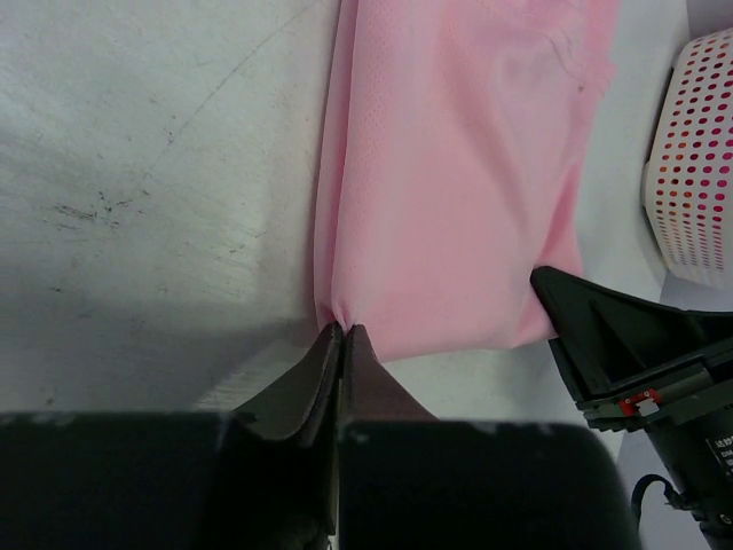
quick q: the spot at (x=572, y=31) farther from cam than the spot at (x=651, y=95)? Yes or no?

no

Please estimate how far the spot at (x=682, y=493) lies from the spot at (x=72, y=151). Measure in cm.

Between the spot at (x=682, y=493) and the spot at (x=72, y=151), the distance is 30.5 cm.

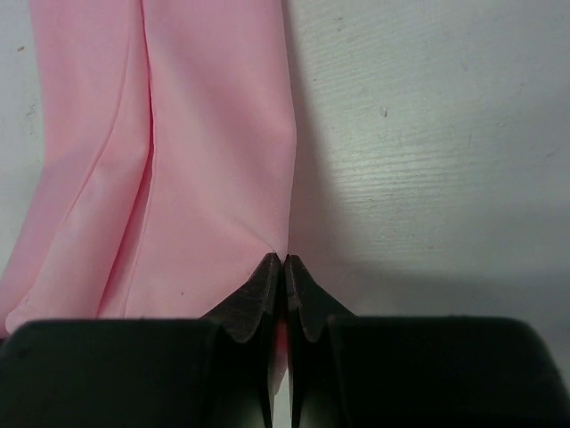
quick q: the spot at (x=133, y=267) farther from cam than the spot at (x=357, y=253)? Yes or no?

yes

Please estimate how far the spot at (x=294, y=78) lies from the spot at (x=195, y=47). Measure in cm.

Between the spot at (x=294, y=78) and the spot at (x=195, y=47), the distance is 7.4 cm.

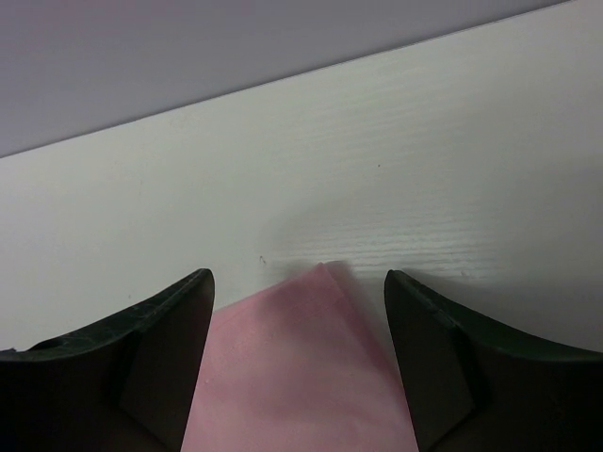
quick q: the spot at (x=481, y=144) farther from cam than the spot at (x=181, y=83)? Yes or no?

no

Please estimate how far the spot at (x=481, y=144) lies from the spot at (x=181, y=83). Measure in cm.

Between the spot at (x=481, y=144) and the spot at (x=181, y=83), the distance is 15.5 cm.

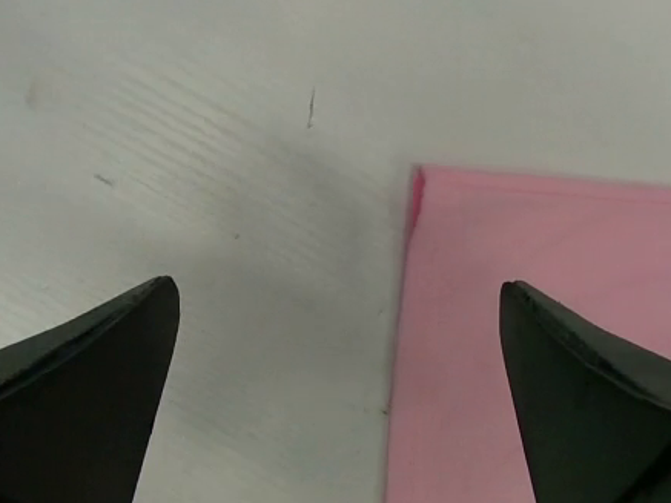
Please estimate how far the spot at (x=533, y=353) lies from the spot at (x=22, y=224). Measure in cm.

Between the spot at (x=533, y=353) and the spot at (x=22, y=224), the distance is 19.6 cm.

